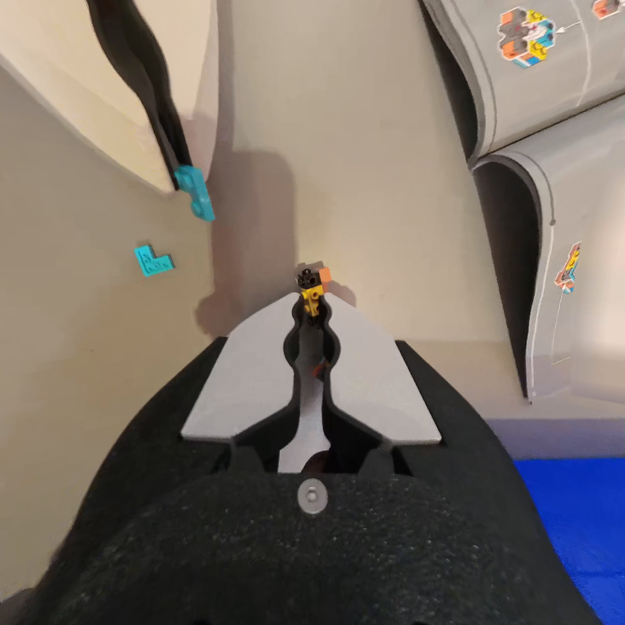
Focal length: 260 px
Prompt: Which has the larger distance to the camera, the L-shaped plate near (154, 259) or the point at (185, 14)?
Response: The L-shaped plate near (154, 259).

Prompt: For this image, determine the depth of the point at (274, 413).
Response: 2.7 inches.

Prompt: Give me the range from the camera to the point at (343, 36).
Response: 5.6 inches.

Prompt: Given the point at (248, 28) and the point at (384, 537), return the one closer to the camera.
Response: The point at (384, 537).

